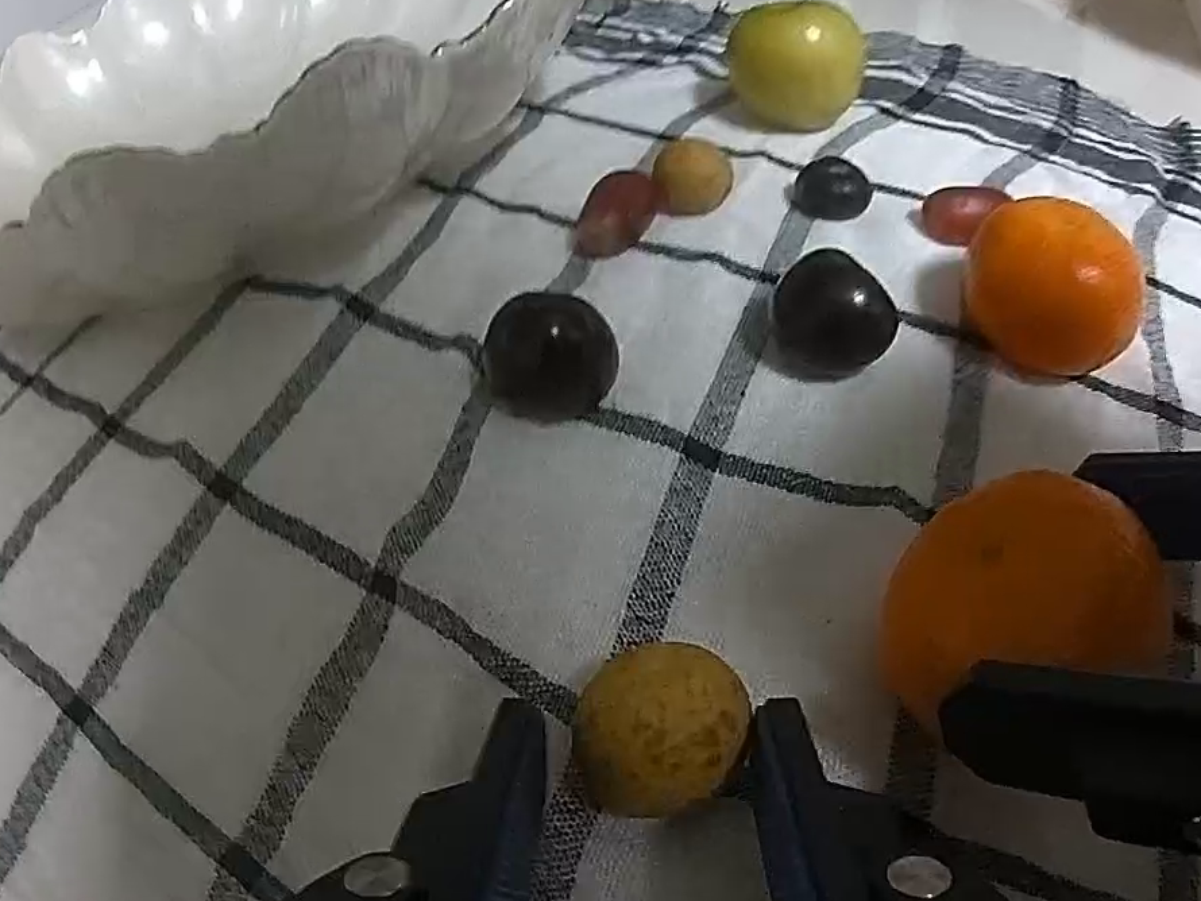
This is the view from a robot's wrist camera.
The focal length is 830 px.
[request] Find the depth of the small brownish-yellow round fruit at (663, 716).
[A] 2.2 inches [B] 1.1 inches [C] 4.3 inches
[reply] C
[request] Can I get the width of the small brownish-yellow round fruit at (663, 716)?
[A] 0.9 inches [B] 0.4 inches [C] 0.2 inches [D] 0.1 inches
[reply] A
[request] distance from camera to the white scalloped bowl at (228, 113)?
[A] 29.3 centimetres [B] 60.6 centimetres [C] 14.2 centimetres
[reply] A
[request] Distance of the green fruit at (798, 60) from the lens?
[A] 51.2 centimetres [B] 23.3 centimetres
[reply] B
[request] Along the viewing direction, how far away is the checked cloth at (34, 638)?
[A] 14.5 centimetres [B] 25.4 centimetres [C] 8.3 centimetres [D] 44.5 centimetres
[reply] A
